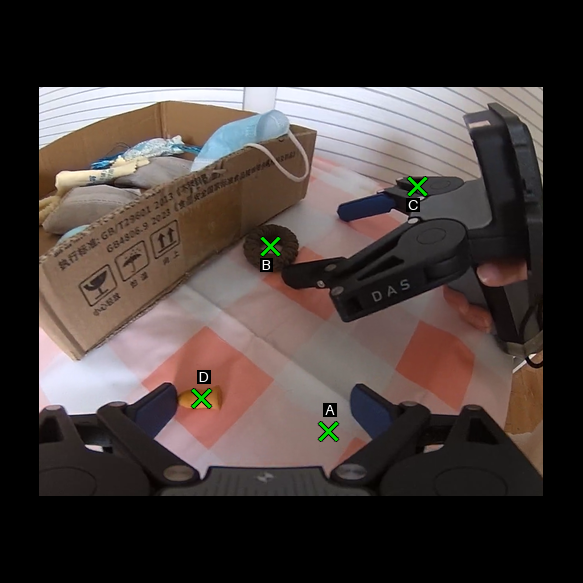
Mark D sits 143 mm from the camera.
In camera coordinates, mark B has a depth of 236 mm.
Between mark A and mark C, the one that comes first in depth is mark A.
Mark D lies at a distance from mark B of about 136 mm.
